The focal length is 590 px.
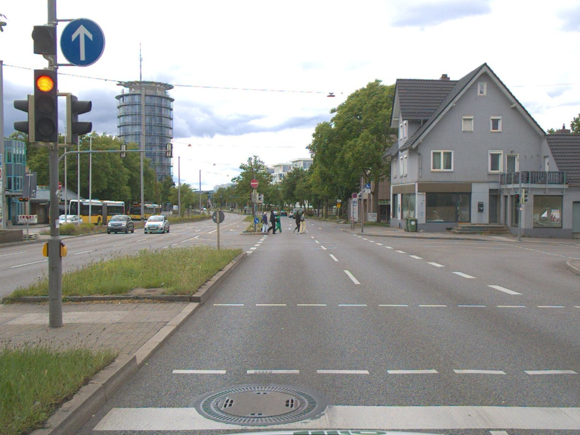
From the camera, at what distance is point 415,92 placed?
157 feet

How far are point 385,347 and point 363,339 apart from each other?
19.3 inches

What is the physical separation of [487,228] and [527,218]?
3.30 m

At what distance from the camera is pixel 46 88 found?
7410 mm

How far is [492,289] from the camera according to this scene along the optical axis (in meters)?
12.1

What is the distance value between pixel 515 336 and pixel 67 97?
647 centimetres

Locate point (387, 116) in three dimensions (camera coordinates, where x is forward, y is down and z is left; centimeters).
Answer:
(5845, -965, -979)

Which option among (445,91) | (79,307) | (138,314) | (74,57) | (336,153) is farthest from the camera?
(336,153)

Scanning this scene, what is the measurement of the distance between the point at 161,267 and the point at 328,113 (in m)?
53.7

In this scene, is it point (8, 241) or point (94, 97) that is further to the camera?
point (8, 241)

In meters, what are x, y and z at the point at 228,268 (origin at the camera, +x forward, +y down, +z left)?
(14.40, 1.18, 1.51)

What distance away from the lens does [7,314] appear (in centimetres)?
871

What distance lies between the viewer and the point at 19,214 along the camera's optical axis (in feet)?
213

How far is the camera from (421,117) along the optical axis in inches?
1820

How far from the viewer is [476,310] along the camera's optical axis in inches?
377

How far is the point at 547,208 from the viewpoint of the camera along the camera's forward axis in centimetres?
4286

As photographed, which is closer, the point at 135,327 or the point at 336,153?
the point at 135,327

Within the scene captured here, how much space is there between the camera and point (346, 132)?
2377 inches

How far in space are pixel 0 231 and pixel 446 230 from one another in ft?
98.1

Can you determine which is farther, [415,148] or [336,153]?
[336,153]

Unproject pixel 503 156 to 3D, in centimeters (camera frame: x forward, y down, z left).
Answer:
(4357, -439, -1609)

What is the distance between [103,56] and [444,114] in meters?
38.6

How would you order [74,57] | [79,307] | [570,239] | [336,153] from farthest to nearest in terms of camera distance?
[336,153] → [570,239] → [79,307] → [74,57]
